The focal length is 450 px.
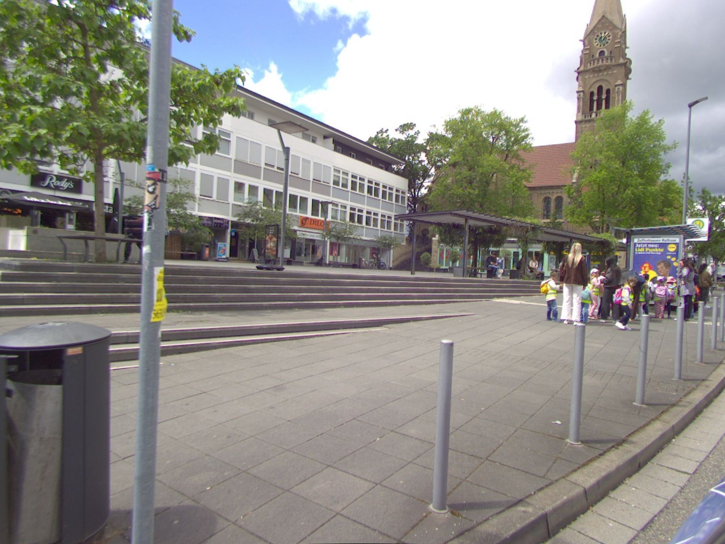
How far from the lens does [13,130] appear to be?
24.2ft

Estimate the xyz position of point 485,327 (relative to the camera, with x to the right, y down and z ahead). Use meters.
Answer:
(2.51, 1.09, 9.15)

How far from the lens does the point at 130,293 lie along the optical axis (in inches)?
314

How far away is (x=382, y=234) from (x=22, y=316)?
46507 millimetres

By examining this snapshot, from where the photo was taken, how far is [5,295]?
682 cm

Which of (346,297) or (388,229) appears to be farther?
(388,229)

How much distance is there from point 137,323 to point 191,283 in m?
2.63

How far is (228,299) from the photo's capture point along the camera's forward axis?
9207 mm

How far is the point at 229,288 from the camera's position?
31.3 ft

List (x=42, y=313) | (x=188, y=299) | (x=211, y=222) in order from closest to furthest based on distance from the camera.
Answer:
(x=42, y=313), (x=188, y=299), (x=211, y=222)

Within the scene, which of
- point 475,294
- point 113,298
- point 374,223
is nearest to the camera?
point 113,298

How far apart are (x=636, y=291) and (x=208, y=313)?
9034 mm

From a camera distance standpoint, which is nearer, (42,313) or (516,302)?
(42,313)

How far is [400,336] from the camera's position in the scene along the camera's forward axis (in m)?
7.77

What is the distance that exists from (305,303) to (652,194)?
4504 cm

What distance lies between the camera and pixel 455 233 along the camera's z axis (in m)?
22.2

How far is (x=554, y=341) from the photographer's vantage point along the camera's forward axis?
26.2 feet

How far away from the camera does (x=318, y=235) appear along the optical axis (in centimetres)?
4331

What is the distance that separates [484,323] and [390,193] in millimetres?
46034

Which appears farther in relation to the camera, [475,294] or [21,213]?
[21,213]

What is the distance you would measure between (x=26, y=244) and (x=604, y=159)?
4771 cm

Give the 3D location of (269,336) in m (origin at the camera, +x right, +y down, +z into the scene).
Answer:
(-1.45, 0.96, 7.07)

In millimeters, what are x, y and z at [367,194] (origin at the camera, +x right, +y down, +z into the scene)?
(530, -8192, 49446)
